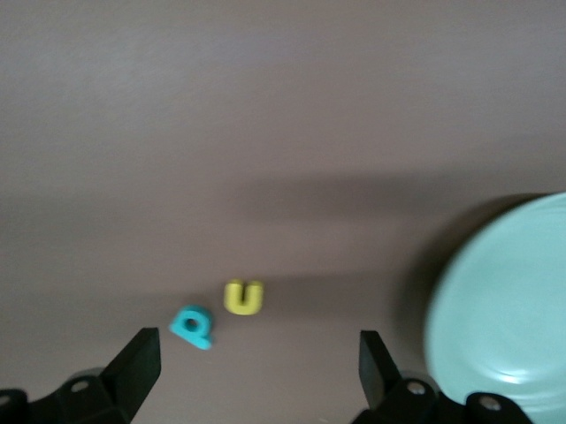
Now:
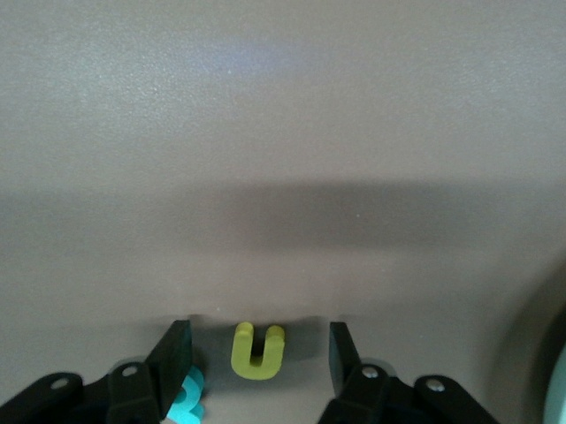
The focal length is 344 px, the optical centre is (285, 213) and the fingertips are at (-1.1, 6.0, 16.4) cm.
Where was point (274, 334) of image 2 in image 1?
[256, 285]
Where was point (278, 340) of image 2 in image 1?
[258, 288]
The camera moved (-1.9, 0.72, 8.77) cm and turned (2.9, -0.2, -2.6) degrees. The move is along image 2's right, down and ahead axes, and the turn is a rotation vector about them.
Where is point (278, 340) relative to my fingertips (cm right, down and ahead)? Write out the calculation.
Match in image 1: (258, 288)
Lens distortion: small
Without the rotation = (258, 288) rotated by (-2.9, 0.2, 2.6) degrees = (255, 305)
Disparity in y = 305 − 340 = -35 px
Pixels from centre = 305 − 213 = 92 px
Depth = (focal length × move down − pixels from centre × move ahead) ÷ disparity = (344 × 0.72 − 92 × 8.77) ÷ (-35) = (247.68 − 806.84) ÷ (-35) = -559.16 ÷ (-35) = 16.0 cm
Right of the camera = (x − centre x) × depth ÷ focal length = (278 − 285) × 16.0 ÷ 344 = -0.3 cm
Down from the camera = (y − centre y) × depth ÷ focal length = (340 − 213) × 16.0 ÷ 344 = 5.9 cm
From the fingertips = (right, down, depth) − fingertips = (-0.3, 5.9, 16.0) − (-1.1, 6.0, 16.4) = (0.8, -0.1, -0.4) cm
Is that point where the fingertips would close? yes
